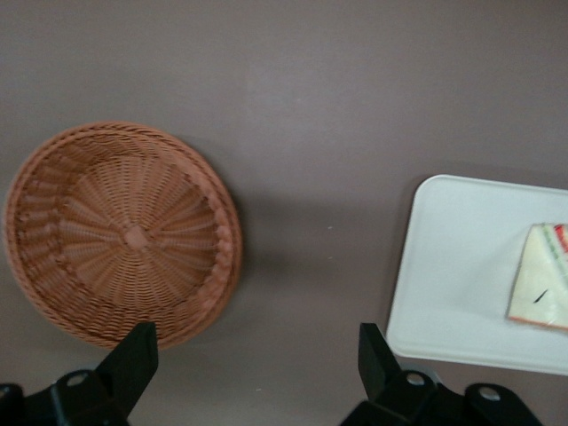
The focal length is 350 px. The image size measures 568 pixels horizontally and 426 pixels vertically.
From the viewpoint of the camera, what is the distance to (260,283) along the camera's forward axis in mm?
488

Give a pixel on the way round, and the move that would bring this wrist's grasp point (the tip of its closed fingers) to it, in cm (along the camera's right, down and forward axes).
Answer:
(123, 233), offset (-20.7, -3.1, 29.8)

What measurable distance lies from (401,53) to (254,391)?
0.52 meters

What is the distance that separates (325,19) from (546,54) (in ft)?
0.91

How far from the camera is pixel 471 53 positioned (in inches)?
16.71

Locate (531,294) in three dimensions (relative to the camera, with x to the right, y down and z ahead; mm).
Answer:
(339, 106, 474)

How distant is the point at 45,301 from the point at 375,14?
549 millimetres

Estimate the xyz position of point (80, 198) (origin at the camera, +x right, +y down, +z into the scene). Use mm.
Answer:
(-275, -26, 456)

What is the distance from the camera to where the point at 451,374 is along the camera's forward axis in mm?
515

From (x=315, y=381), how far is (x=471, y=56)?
49.5 cm

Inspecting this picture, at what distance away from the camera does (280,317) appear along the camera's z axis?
1.637ft

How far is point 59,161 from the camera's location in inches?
16.44

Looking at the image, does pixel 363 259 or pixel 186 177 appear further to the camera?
pixel 363 259

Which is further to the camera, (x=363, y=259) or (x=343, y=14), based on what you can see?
(x=363, y=259)

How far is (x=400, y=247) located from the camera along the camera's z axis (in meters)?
0.48

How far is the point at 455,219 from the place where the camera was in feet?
1.53

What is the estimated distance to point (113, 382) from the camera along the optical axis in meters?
0.11
